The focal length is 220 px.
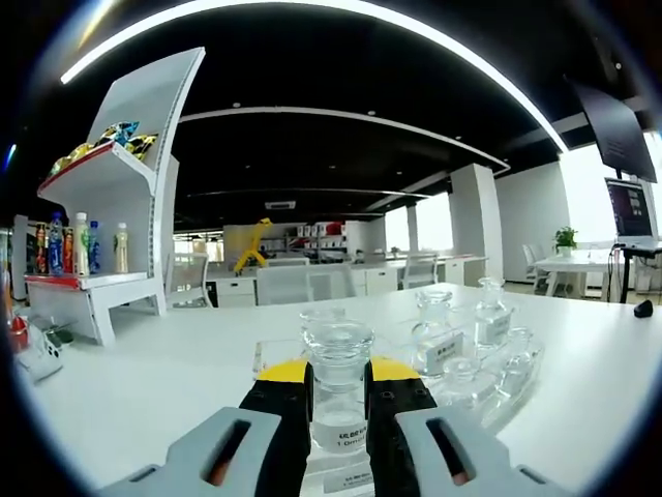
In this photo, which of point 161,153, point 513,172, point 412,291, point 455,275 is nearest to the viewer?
point 161,153

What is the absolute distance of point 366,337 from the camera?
0.340 feet

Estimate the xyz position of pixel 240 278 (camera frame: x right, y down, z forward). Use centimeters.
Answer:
(-100.0, 26.4, 207.9)

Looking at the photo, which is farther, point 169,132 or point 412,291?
point 412,291

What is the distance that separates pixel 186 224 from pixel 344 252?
4092mm

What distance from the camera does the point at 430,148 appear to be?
3.360 metres

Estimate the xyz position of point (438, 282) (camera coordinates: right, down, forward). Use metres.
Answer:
(1.394, 0.414, 2.791)

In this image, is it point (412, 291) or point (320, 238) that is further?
point (320, 238)

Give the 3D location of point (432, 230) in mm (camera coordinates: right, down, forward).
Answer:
(2345, -541, 5008)

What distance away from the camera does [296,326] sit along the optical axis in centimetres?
58.9

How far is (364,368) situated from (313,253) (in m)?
4.611

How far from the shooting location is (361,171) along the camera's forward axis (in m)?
4.356

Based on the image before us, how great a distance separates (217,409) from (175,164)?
3732 mm

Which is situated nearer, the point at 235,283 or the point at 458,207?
the point at 235,283

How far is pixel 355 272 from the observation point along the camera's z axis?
2.365 m

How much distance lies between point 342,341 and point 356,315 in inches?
23.84

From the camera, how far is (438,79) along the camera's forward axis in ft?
5.792

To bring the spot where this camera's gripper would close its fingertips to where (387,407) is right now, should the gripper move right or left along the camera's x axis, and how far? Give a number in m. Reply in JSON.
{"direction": "right", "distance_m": 0.020}

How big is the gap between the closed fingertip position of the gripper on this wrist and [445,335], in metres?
0.124

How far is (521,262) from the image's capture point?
3598mm

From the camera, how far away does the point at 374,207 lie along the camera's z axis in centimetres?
537.4

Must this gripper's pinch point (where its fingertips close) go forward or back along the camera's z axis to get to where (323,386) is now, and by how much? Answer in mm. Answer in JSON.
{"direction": "back", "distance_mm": 28}

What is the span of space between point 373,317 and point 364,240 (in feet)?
14.444

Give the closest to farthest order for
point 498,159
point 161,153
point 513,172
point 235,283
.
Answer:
point 161,153
point 235,283
point 498,159
point 513,172

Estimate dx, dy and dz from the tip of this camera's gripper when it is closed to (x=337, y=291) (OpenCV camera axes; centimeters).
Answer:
(0.2, 13.9, 92.4)

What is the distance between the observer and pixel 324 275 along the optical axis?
41.35 inches

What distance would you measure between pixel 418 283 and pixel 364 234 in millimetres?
2638
